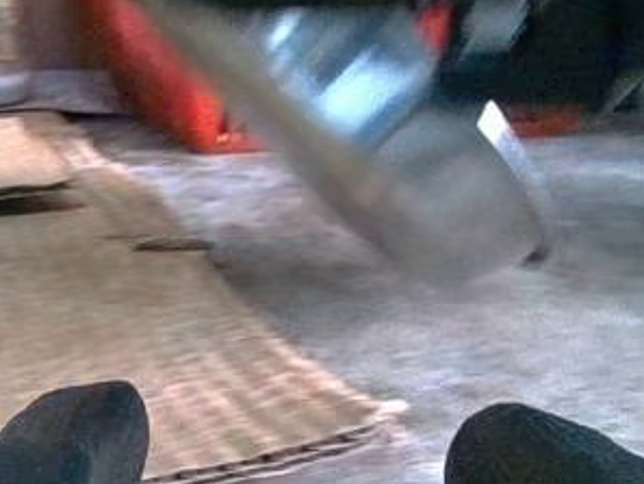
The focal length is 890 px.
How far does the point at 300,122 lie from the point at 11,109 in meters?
0.353

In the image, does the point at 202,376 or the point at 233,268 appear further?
the point at 233,268

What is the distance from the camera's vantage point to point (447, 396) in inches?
8.35

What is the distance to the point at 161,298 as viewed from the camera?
0.805 ft

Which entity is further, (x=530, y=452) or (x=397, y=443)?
(x=397, y=443)

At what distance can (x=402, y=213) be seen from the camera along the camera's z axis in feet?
0.721

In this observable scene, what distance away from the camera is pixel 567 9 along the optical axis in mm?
155

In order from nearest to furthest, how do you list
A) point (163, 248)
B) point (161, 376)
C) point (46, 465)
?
point (46, 465) < point (161, 376) < point (163, 248)

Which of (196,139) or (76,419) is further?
(196,139)

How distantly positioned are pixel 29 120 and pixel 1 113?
0.034m

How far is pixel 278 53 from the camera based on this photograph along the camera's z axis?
195 mm

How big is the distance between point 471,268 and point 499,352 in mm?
26

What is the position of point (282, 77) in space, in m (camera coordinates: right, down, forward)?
(-0.009, -0.036, 0.201)

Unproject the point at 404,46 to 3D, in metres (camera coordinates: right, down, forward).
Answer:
(0.017, -0.041, 0.195)

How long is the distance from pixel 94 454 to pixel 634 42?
4.53 inches

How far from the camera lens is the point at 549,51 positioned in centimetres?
16.1

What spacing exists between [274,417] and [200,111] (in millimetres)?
287

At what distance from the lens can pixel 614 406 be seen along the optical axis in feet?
0.701

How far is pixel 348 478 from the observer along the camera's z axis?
17.4 centimetres

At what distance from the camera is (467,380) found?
0.221 m

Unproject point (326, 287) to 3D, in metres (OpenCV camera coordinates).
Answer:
(0.001, 0.014, 0.279)

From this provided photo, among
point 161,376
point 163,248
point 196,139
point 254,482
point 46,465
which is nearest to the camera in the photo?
point 46,465

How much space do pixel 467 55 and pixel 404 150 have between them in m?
0.043
